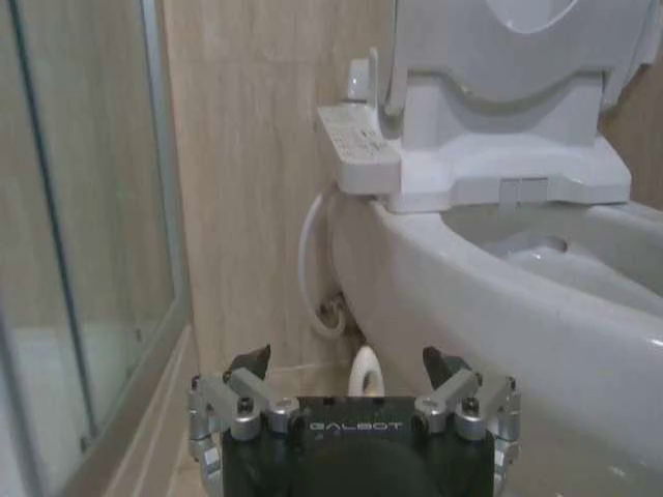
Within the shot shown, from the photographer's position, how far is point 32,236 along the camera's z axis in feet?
1.284

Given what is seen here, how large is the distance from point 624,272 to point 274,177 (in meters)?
0.668

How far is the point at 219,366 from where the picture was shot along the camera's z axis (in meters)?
0.859

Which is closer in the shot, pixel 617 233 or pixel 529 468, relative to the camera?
pixel 529 468

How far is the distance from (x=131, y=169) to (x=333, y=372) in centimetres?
61.0

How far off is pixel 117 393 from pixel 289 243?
42.2 centimetres

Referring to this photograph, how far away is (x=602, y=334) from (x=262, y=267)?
0.708m

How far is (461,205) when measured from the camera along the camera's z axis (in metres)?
0.493

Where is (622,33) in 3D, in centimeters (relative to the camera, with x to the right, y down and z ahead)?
(42.6, -24.1, 48.7)

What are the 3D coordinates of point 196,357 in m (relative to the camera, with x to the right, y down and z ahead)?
(-0.346, 0.200, 0.845)

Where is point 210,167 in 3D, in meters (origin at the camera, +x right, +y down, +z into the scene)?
(-0.285, -0.149, 0.781)

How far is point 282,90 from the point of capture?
775 mm

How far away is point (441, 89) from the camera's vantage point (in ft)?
1.615

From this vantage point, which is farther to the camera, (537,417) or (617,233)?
(617,233)

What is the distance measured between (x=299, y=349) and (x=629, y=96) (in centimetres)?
94.9

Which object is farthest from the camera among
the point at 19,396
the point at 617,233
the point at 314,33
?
the point at 314,33

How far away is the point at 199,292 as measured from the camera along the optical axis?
815 mm

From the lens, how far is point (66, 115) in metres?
0.470

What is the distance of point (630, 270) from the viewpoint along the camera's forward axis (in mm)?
468

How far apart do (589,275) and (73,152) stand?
788mm

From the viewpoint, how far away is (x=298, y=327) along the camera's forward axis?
881mm

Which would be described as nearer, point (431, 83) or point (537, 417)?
point (537, 417)

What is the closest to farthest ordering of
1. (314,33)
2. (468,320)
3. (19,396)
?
1. (468,320)
2. (19,396)
3. (314,33)
